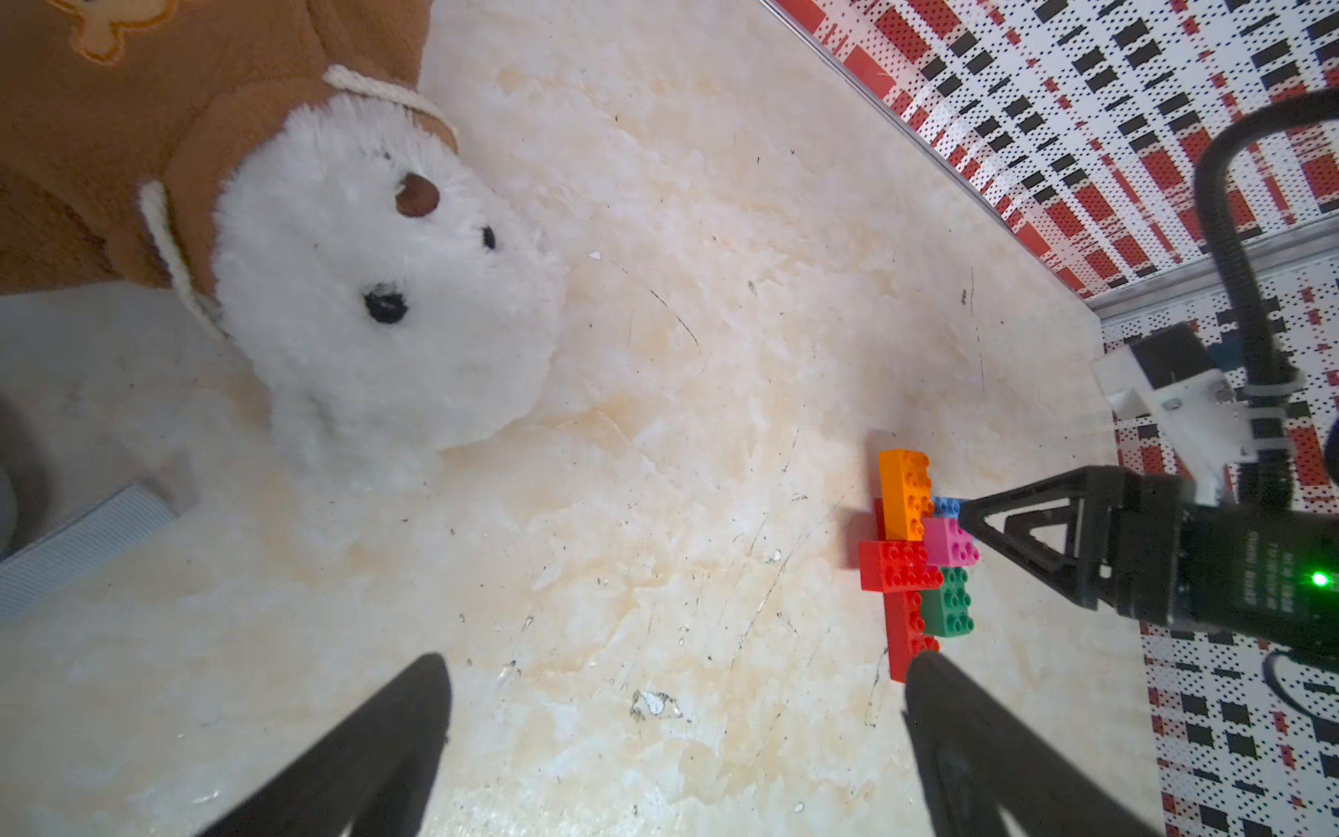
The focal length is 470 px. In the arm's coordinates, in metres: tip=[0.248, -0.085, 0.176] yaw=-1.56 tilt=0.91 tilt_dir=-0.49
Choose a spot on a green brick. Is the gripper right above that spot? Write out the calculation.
Green brick: at (946, 602)
Where the gripper would land: (501, 613)
Gap right in the image ≈ 0.295 m
Gap up in the image ≈ -0.004 m
Image right, in the arm's axes = (cos(yaw), sin(yaw)) = (cos(-1.56), sin(-1.56)) = (0.011, -1.000)
Image up, in the arm's axes = (-sin(yaw), cos(yaw)) = (1.000, 0.011)
Move = gap right * image right + gap up * image up = 0.295 * (0.011, -1.000) + (-0.004) * (1.000, 0.011) = (-0.001, -0.295) m
Goal = tip + move = (0.248, -0.085) + (-0.001, -0.295) = (0.247, -0.380) m
Length of the move = sqrt((-0.001)^2 + (-0.295)^2) = 0.295 m
Lined up (within 0.02 m)? 0.295 >= 0.02, so no
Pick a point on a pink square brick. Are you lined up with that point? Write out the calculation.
Pink square brick: at (950, 550)
Where the gripper would land: (501, 613)
Gap right in the image ≈ 0.285 m
Gap up in the image ≈ 0.030 m
Image right, in the arm's axes = (cos(yaw), sin(yaw)) = (cos(-1.56), sin(-1.56)) = (0.011, -1.000)
Image up, in the arm's axes = (-sin(yaw), cos(yaw)) = (1.000, 0.011)
Move = gap right * image right + gap up * image up = 0.285 * (0.011, -1.000) + 0.030 * (1.000, 0.011) = (0.033, -0.285) m
Goal = tip + move = (0.248, -0.085) + (0.033, -0.285) = (0.281, -0.370) m
Length of the move = sqrt(0.033^2 + (-0.285)^2) = 0.287 m
Lined up (within 0.02 m)? 0.287 >= 0.02, so no
